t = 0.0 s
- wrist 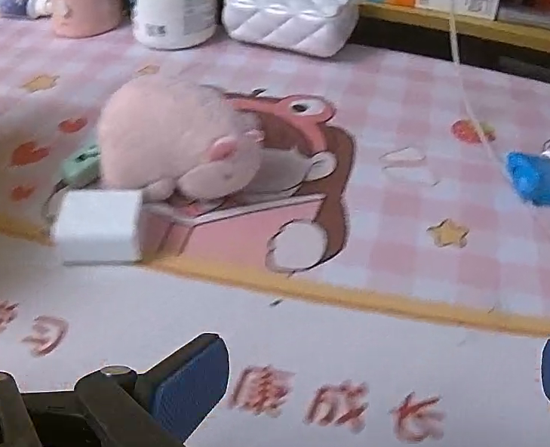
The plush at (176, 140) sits 13.2 inches from the camera.
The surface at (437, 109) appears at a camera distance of 18.7 inches.
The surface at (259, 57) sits 21.6 inches from the camera.
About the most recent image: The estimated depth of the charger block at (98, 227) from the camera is 12.5 inches.
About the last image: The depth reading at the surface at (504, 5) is 22.0 inches.
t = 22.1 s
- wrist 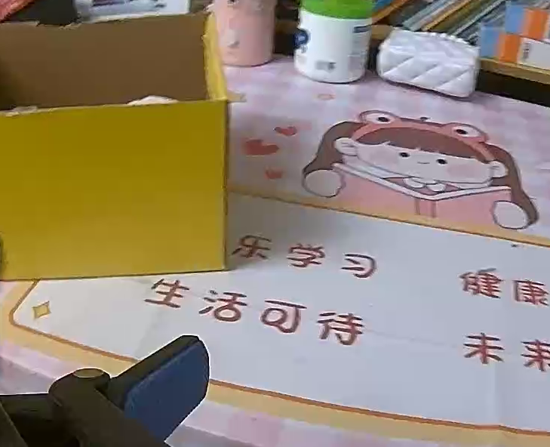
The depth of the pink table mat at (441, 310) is 13.9 inches.
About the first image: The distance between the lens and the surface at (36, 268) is 12.9 inches.
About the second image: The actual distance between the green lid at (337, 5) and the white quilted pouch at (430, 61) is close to 5.3 inches.
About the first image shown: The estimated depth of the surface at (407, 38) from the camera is 23.7 inches.
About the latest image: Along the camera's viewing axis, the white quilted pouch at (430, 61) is 25.8 inches out.
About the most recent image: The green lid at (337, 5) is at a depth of 25.1 inches.
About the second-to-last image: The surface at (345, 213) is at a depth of 14.5 inches.
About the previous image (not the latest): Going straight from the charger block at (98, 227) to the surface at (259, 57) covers 11.7 inches.
